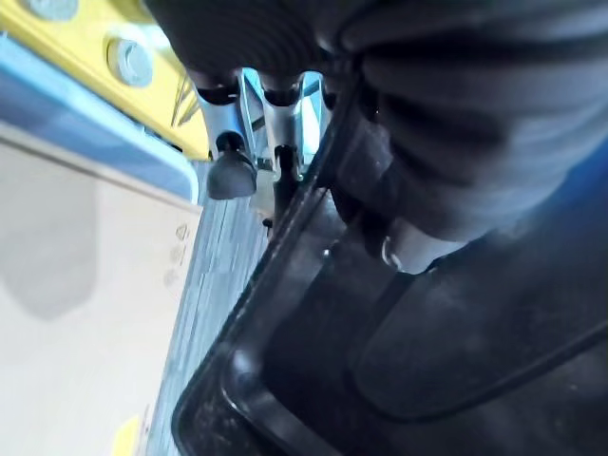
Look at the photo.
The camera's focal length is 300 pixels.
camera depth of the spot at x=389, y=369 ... 155 millimetres.
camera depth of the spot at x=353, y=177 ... 87 millimetres.
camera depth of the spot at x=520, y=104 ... 49 millimetres.
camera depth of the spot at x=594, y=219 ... 139 millimetres.
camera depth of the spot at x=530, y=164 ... 58 millimetres.
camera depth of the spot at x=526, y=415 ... 135 millimetres.
